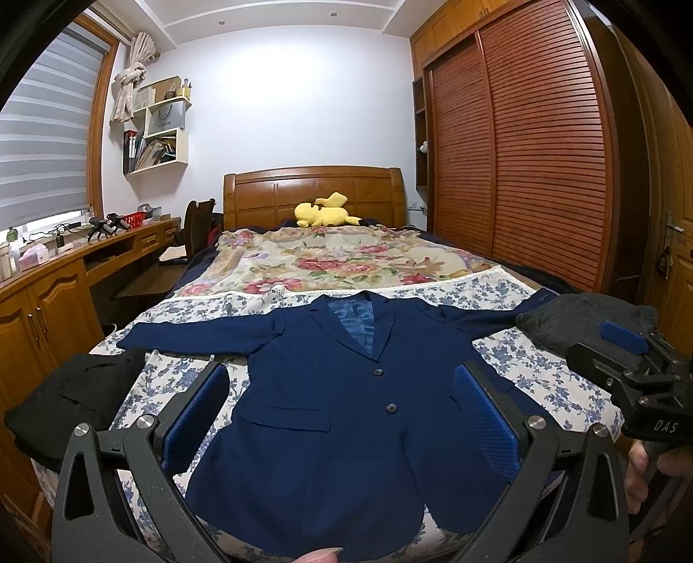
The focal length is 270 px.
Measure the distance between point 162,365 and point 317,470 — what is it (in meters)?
0.428

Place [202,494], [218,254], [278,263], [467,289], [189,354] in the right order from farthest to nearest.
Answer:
[218,254] → [278,263] → [467,289] → [189,354] → [202,494]

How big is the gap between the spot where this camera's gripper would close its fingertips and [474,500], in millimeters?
258

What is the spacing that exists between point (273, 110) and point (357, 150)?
31.41 inches

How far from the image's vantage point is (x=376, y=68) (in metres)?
1.775

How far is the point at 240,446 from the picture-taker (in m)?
0.290

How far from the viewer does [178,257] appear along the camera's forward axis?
1500 millimetres

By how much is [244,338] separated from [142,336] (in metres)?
0.314

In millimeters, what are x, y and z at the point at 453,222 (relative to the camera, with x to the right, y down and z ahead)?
(730, -438, 1571)

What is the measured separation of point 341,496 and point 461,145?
5.805 ft

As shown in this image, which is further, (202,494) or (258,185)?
(258,185)

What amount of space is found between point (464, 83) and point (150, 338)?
77.16 inches

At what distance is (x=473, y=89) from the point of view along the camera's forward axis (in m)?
1.082

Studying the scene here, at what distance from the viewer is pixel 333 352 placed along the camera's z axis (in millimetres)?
529

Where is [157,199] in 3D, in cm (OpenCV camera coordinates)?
(-161.8, -80.2, 186.0)

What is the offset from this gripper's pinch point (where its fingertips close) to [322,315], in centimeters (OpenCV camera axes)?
(-4.6, 3.1, 55.7)

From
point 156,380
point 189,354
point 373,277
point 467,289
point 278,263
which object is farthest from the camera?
point 278,263

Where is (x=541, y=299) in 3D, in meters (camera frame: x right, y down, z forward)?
(0.621, 0.029, 0.653)

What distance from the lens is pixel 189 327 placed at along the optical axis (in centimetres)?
59.3

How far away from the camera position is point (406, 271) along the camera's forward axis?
41.79 inches

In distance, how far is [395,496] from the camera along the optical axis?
0.224 metres

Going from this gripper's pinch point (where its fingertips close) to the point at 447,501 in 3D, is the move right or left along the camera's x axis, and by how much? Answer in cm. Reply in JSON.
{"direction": "right", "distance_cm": 11.8}

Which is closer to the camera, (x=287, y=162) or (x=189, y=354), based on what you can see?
(x=189, y=354)

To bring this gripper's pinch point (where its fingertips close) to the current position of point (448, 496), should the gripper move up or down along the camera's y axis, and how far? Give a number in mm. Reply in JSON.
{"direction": "down", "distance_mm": 195}

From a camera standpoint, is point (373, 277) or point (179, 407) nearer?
point (179, 407)

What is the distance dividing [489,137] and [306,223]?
1312 millimetres

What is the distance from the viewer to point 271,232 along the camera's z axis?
69.15 inches
